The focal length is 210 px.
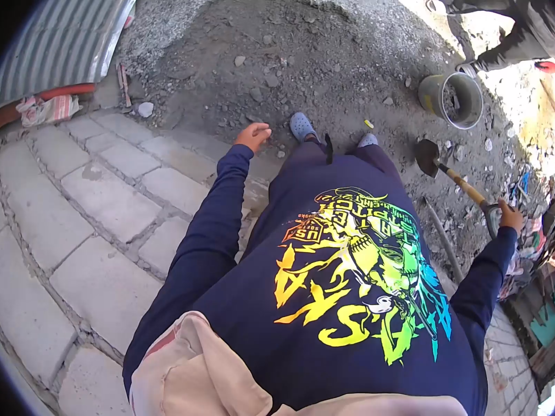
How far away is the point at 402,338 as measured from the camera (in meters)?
0.118

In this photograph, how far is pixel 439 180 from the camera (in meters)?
1.228

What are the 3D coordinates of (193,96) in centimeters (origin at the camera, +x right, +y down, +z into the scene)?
(-50.9, -65.8, 107.4)

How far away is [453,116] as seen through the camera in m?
0.815

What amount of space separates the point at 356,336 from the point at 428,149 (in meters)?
1.309

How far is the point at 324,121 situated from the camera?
1.211 metres

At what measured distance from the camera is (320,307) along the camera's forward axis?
144mm

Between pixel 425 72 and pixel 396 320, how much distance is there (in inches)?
53.07

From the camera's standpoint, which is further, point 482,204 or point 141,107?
point 141,107

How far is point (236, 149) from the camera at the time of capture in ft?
1.692

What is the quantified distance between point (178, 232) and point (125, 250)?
15.9cm

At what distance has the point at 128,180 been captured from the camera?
0.602 metres

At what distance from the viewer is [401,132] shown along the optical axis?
111.2 centimetres

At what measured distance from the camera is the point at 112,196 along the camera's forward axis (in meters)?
0.510

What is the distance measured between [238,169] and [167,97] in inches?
34.11

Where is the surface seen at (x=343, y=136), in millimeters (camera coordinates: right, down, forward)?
(403, -445, 1223)

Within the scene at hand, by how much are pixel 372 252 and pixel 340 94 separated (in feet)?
3.923

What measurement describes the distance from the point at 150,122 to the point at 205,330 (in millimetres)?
1211

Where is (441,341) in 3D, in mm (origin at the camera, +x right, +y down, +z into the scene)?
(151, 126, 125)
